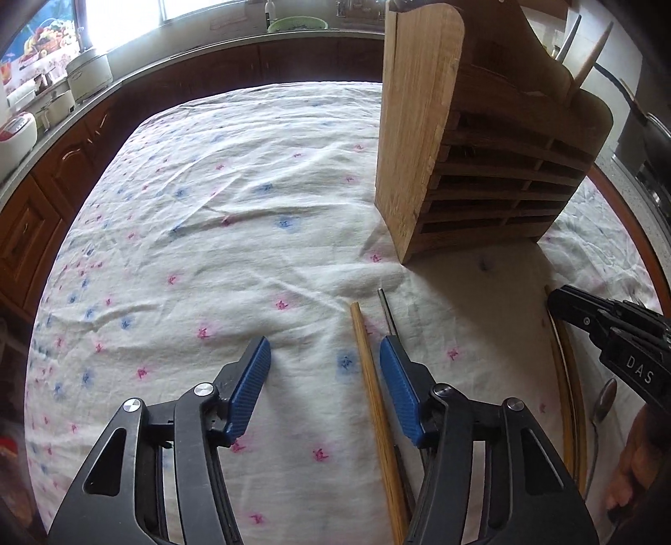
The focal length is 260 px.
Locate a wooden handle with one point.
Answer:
(589, 63)

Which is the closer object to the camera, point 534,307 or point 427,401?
point 427,401

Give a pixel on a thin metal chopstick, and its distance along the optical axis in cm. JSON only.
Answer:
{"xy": [388, 312], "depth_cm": 12.9}

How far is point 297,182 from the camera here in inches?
7.25

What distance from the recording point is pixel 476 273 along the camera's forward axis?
0.466ft

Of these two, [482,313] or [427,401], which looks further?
[482,313]

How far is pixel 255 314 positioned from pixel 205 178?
137mm

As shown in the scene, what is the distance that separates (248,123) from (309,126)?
2.89 inches

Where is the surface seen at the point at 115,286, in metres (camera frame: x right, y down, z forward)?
(-0.145, 0.008, 0.137)

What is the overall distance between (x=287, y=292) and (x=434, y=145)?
10.0 centimetres

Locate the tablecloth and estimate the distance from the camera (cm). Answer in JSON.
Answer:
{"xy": [201, 235], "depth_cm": 15.9}

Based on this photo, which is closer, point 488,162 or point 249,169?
point 488,162

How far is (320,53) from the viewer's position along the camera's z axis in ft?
2.670

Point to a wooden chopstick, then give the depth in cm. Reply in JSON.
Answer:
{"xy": [373, 403], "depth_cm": 10.4}

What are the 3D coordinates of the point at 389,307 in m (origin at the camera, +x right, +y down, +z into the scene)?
(0.035, 0.017, 0.131)

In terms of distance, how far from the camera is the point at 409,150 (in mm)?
108

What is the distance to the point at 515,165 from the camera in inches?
3.59

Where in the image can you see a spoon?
(604,400)

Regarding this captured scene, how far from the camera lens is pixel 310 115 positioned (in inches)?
9.96

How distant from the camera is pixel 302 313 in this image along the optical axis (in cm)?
12.9

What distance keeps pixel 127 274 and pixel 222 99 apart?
0.309 m

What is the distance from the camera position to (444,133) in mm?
77
